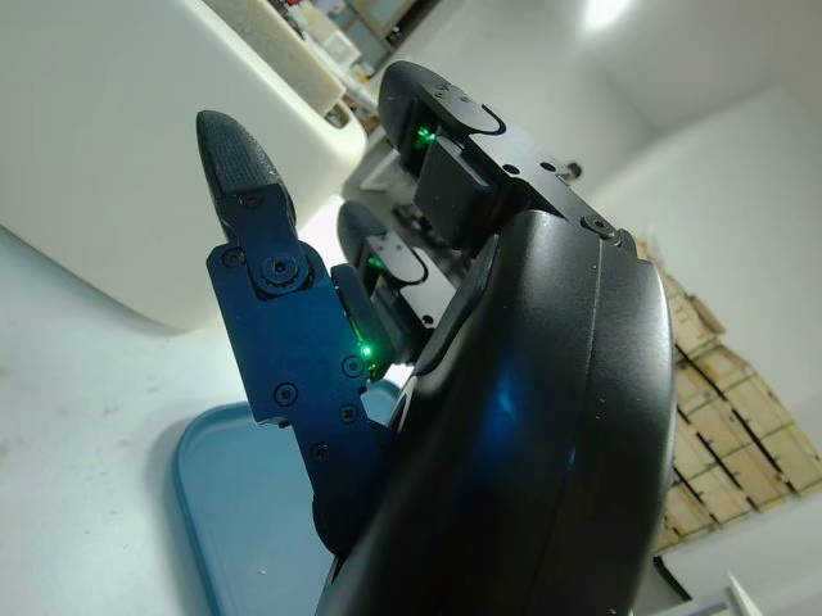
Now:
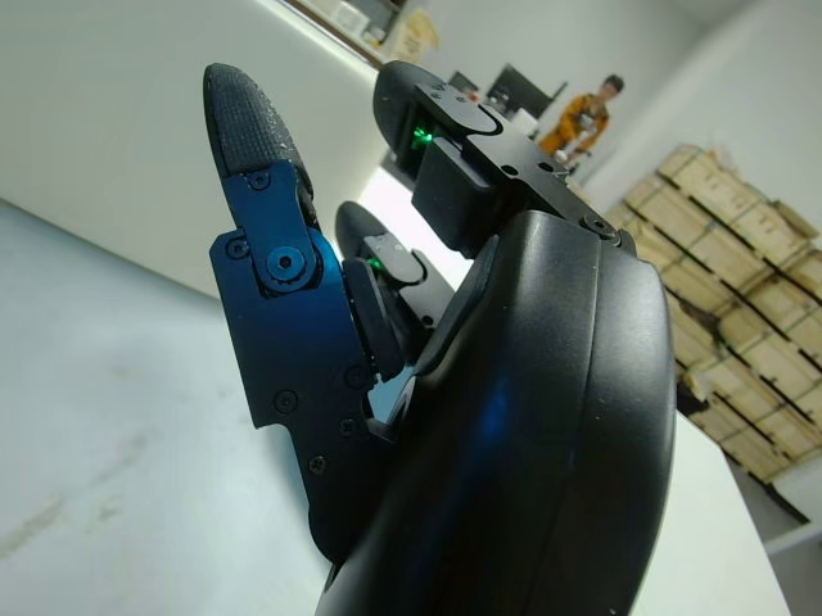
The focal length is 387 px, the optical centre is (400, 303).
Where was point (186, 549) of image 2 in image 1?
[31, 574]
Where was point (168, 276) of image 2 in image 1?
[79, 277]
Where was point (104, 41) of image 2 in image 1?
[61, 43]
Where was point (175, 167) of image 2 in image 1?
[109, 173]
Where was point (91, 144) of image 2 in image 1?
[26, 133]
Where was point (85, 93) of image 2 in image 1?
[31, 85]
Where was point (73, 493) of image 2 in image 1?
out of view
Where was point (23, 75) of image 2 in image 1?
out of view
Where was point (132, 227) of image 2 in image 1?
[51, 222]
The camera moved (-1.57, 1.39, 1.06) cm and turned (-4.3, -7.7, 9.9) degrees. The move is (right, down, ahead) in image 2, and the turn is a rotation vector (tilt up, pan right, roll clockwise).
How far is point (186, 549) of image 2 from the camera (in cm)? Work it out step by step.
Match in image 1: (31, 574)
Lens distortion: too large to triangulate
Depth ~ 16.3 cm
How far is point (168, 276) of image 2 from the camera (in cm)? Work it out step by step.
Match in image 1: (79, 277)
Lens distortion: small
Corrected for the turn = (79, 277) rotated by (4.3, 7.7, -9.9) degrees = (156, 298)
Shift in y = 298 - 276 = 22 px
Pixels from centre = 298 - 303 = -5 px
Depth = (focal length * move down - pixels from centre * move ahead) / shift = (387 * 1.39 - (-5) * 1.06) / 22 = (537.93 - (-5.3)) / 22 = 543.23 / 22 = 24.7 cm
